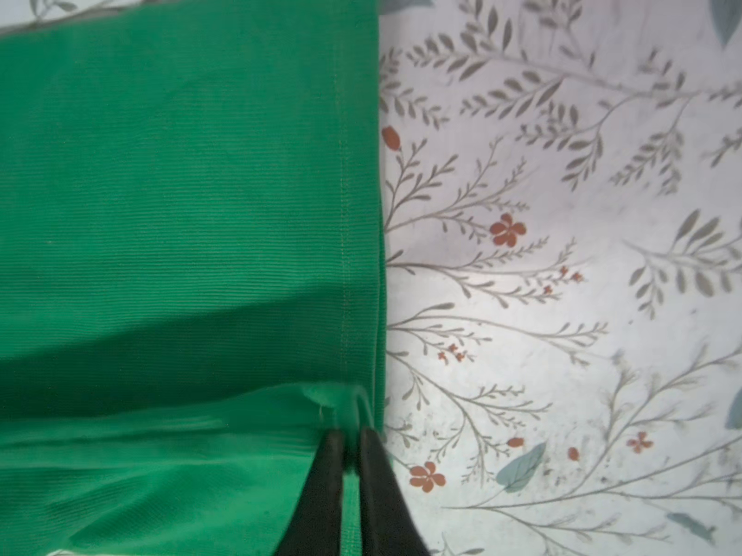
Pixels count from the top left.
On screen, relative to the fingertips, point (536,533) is lower.
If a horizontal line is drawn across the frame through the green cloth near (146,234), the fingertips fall below it.
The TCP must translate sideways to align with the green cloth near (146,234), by 8.4 cm left.
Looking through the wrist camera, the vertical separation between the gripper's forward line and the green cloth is 4.2 cm up.
